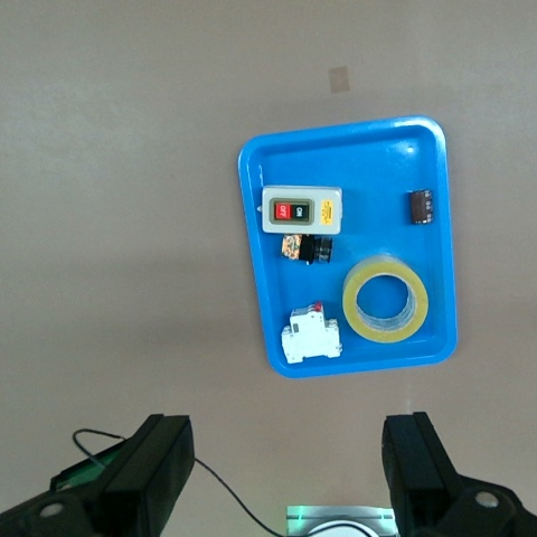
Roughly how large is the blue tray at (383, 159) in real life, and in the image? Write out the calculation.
Real span ≈ 33.1 cm
Opposite edges: (338, 125), (368, 370)
Apparent span = √((368 − 338)² + (370 − 125)²) = 247 px
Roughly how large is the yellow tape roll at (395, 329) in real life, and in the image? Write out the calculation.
Real span ≈ 11.6 cm
Opposite edges: (385, 255), (385, 342)
Apparent span = 342 − 255 = 87 px
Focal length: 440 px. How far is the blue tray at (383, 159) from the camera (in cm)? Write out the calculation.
Depth = focal length × real span / apparent span = 440 × 33.1 / 247 = 59.0 cm
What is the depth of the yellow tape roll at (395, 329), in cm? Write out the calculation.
Depth = focal length × real span / apparent span = 440 × 11.6 / 87 = 58.7 cm
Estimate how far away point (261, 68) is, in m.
0.55
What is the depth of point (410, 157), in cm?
56.9
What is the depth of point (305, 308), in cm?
61.6
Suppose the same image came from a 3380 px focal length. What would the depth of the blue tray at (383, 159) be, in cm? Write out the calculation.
Depth = focal length × real span / apparent span = 3380 × 33.1 / 247 = 452.9 cm
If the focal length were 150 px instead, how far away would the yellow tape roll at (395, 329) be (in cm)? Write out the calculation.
Depth = focal length × real span / apparent span = 150 × 11.6 / 87 = 20.0 cm
